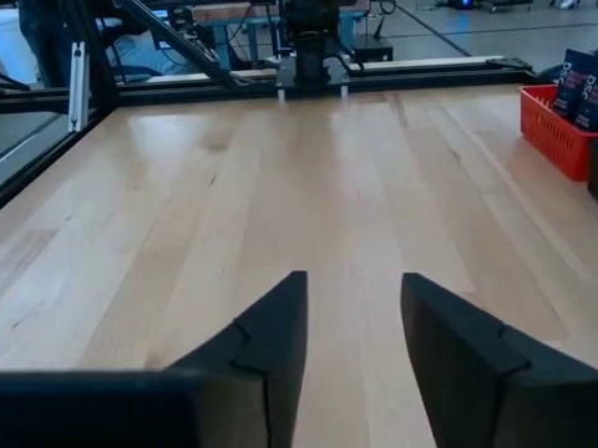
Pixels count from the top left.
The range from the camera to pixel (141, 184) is 47.7 cm.
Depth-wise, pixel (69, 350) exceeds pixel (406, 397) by 5.2 cm.
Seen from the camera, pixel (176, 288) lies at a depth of 32.8 cm.
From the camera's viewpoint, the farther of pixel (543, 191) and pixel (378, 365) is pixel (543, 191).
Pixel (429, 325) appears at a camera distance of 8.5 cm.
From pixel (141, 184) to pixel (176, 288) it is 19.7 cm.
